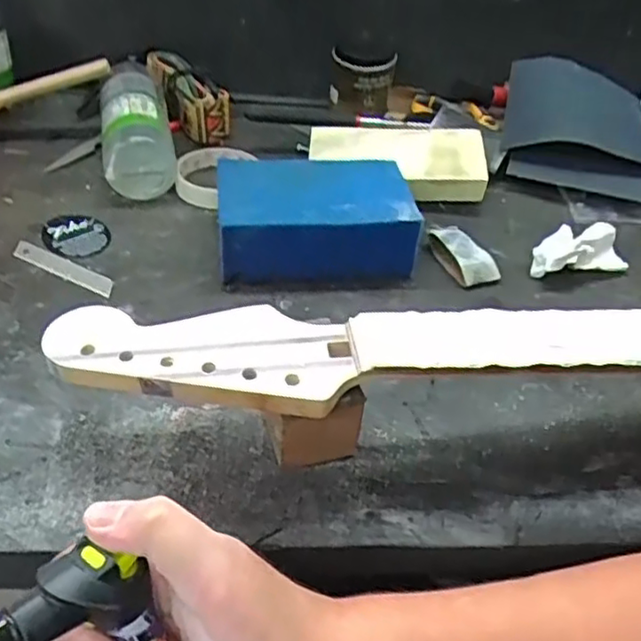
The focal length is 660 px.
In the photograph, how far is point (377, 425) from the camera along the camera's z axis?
1.433 feet

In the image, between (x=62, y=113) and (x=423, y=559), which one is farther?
(x=62, y=113)

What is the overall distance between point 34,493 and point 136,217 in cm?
29.6

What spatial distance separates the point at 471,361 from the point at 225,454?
16.2 cm

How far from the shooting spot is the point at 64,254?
55.5 centimetres

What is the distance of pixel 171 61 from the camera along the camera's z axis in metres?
0.733

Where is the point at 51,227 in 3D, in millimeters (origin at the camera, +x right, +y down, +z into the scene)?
(-237, -82, 583)

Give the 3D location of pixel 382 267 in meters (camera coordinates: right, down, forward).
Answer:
(0.051, -0.044, 0.551)

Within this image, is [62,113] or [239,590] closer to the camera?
[239,590]

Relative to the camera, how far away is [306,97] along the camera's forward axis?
31.65 inches

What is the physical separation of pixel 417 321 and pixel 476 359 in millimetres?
42

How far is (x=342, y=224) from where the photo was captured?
20.44 inches

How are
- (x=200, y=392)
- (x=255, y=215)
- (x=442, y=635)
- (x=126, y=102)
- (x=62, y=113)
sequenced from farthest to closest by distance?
(x=62, y=113) > (x=126, y=102) > (x=255, y=215) > (x=200, y=392) > (x=442, y=635)

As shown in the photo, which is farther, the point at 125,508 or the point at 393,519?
the point at 393,519

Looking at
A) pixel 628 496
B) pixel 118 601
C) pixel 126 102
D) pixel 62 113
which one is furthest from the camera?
pixel 62 113

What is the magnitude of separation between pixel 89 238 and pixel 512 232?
1.278 feet

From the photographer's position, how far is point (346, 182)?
55.1cm

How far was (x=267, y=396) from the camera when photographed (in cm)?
35.8

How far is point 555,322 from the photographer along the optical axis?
0.412m

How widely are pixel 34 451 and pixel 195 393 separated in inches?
4.67

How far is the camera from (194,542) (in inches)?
10.64

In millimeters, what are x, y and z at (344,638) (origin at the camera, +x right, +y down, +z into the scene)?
(11, 144, 299)

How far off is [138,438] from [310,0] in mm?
483
